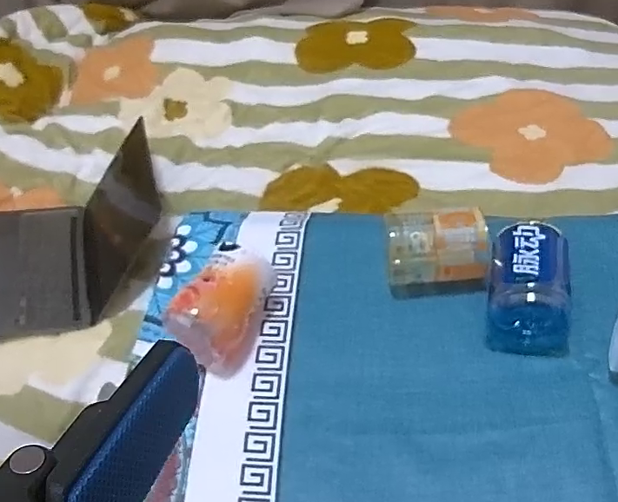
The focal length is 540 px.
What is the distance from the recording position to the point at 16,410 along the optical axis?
605 mm

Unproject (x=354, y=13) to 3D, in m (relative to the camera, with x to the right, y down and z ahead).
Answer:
(0.097, -0.596, 1.254)

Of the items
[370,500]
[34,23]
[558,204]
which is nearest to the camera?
[370,500]

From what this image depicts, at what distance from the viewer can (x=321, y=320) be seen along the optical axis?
429 mm

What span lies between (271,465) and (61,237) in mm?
637

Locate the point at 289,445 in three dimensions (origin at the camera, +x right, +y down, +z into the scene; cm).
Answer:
(-1.8, 13.6, 35.8)

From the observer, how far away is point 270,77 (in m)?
1.072

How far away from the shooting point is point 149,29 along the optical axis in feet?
4.105

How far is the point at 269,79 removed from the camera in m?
1.073

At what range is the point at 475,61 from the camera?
3.424ft

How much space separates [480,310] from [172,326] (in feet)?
0.792

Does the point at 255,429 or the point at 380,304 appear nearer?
the point at 255,429

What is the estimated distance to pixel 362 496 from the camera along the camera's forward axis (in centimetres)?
32.6

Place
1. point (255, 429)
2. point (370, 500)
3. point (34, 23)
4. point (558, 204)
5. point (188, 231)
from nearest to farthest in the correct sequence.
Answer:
point (370, 500) → point (255, 429) → point (188, 231) → point (558, 204) → point (34, 23)

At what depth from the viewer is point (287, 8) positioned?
4.317 feet

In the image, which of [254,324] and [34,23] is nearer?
[254,324]

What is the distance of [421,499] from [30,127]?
105.9cm

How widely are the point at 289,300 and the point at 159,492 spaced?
193mm

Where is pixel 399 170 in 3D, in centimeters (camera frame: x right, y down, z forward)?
(14.5, -13.0, 84.7)

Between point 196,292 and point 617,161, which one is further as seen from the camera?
point 617,161

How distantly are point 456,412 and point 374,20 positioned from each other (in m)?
1.055

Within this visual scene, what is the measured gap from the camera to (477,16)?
121.8 centimetres

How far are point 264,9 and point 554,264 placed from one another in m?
1.210
